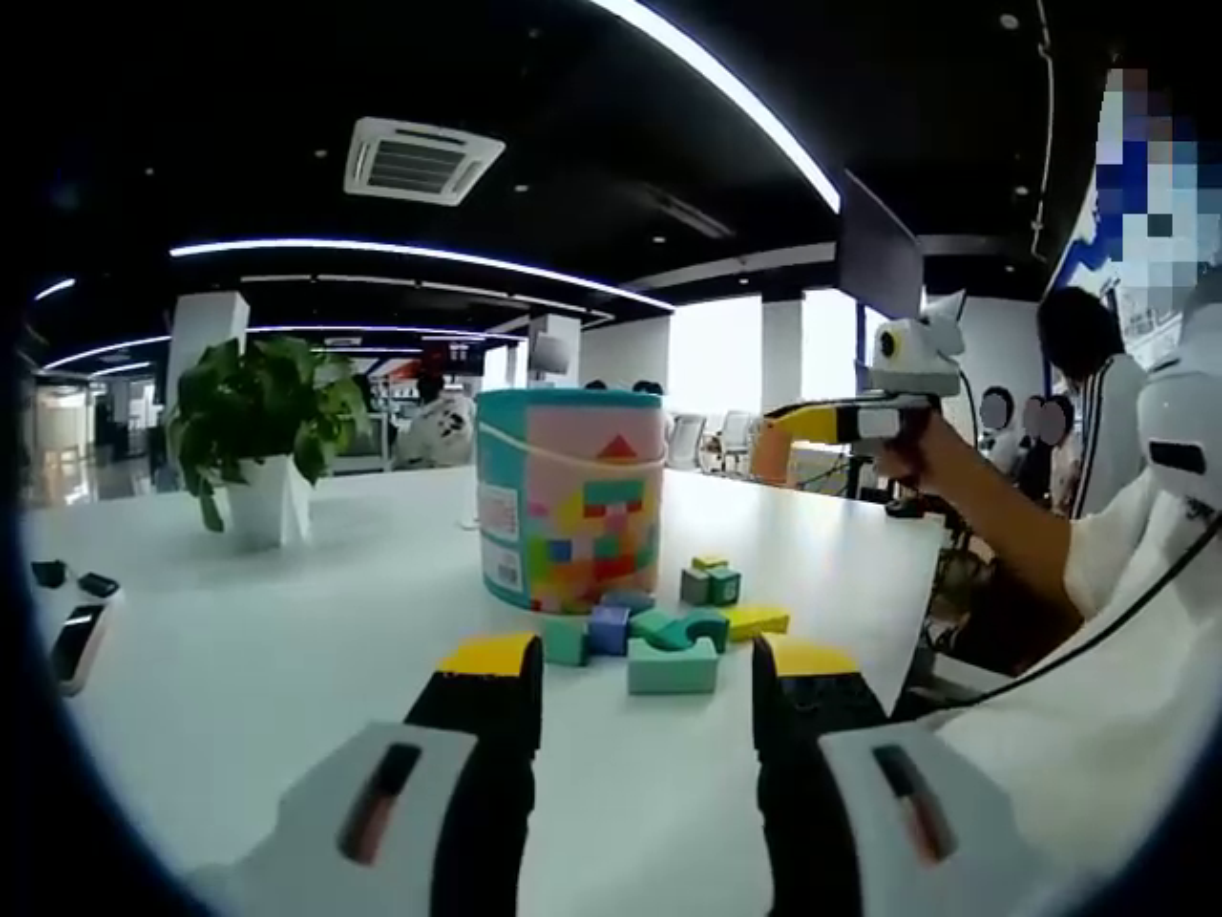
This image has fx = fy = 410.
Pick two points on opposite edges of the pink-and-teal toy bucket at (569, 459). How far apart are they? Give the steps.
Physical size: about 17.1 cm
Edge pixels: (478, 500), (659, 500)
Size in pixels = 659 - 478 = 181 px
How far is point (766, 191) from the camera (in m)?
2.823
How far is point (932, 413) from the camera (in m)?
0.259
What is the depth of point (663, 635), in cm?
27.0
